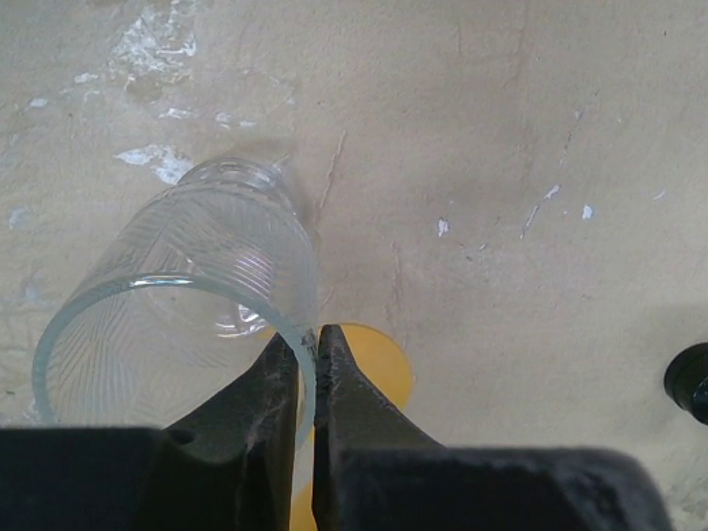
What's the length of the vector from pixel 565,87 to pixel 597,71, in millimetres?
~15 millimetres
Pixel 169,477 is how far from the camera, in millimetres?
I'd say 37 millimetres.
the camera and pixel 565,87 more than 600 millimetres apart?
no
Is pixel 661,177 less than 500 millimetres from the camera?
yes
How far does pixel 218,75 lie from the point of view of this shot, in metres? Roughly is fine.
Pixel 218,75 sits about 0.22 metres away.
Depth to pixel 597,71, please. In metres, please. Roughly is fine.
About 0.23 metres from the camera.
